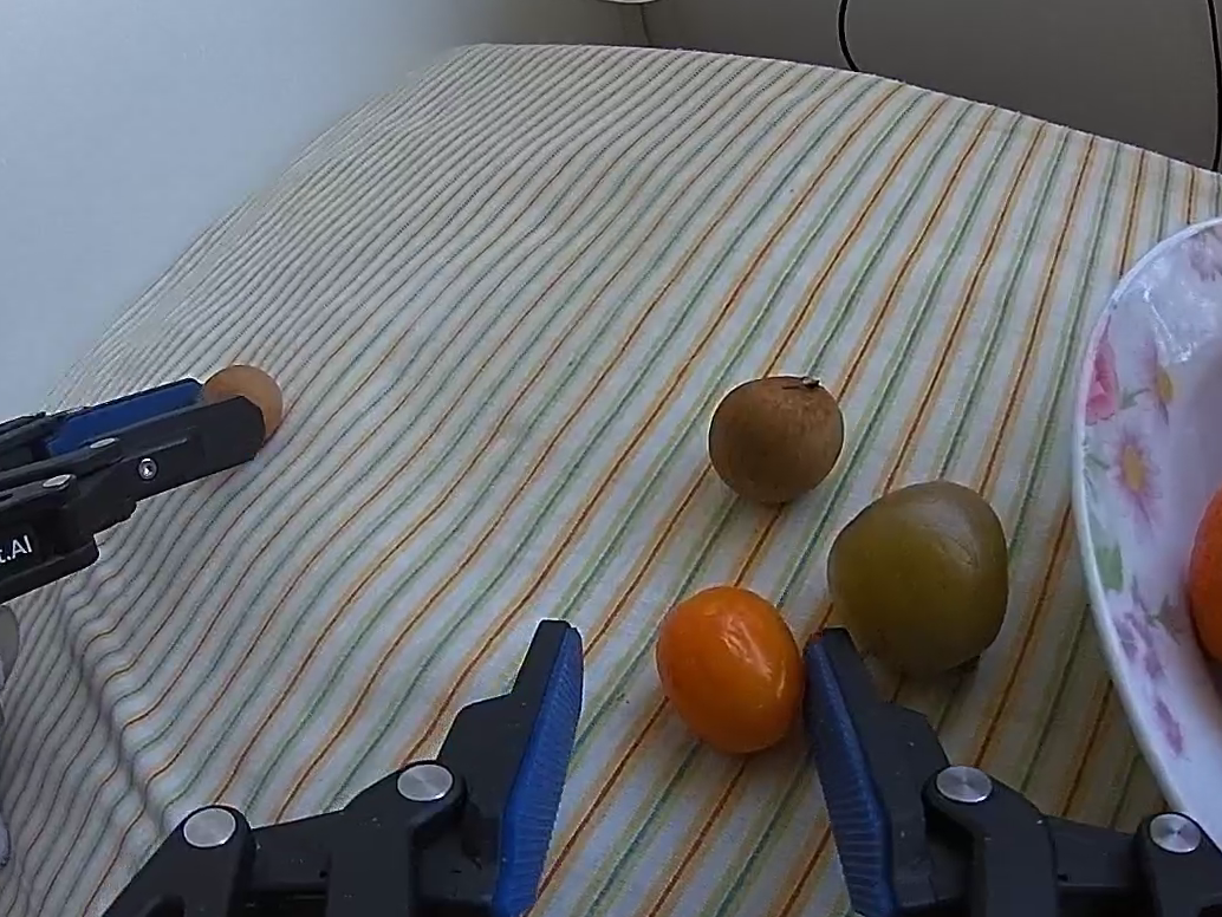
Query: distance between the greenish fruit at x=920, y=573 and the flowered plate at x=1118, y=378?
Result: 5.4 cm
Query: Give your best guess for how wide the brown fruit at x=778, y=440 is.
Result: 2.7 cm
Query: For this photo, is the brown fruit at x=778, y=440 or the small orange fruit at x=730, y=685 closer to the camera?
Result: The small orange fruit
